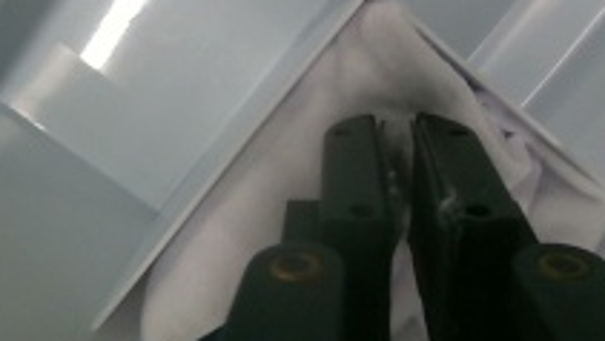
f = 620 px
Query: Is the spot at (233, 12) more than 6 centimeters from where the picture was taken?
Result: yes
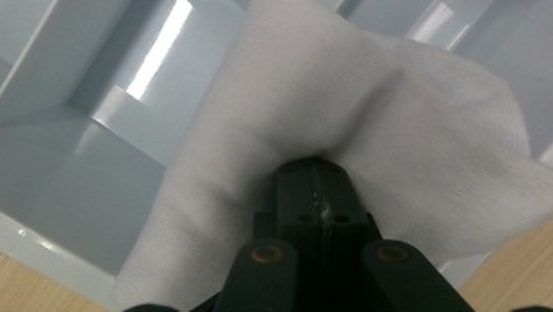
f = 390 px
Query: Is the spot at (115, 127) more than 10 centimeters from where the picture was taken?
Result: yes
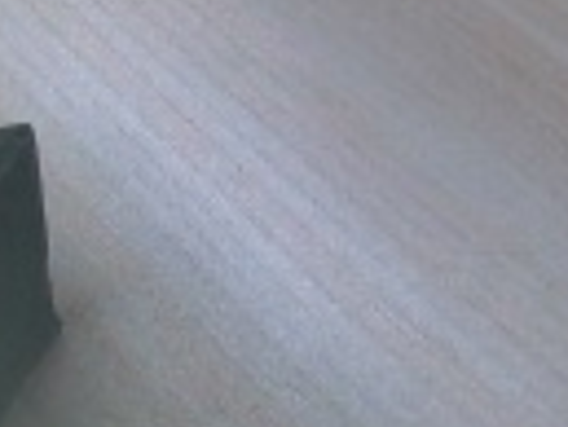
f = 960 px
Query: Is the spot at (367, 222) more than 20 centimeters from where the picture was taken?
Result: no
